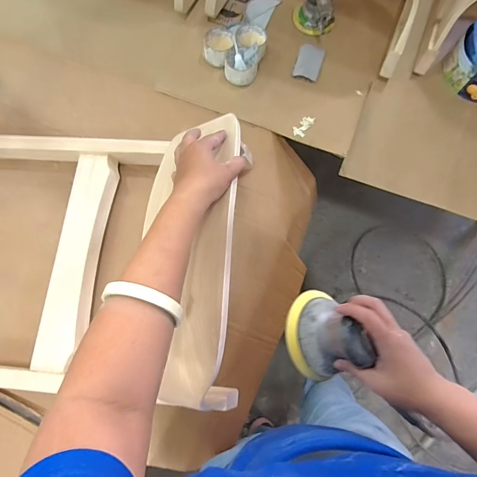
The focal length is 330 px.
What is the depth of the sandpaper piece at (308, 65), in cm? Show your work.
Edge pixels: (314, 46), (303, 78)
Physical size across the view ≈ 9.1 cm
Size in the image = √((314 − 303)² + (78 − 46)²) = 34 px
Depth = focal length × physical size / size in the image = 330 × 9.1 / 34 = 88.3 cm
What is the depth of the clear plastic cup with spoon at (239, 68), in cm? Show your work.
Edge pixels: (242, 47), (242, 87)
Physical size across the view ≈ 10.1 cm
Size in the image = 87 − 47 = 40 px
Depth = focal length × physical size / size in the image = 330 × 10.1 / 40 = 83.3 cm
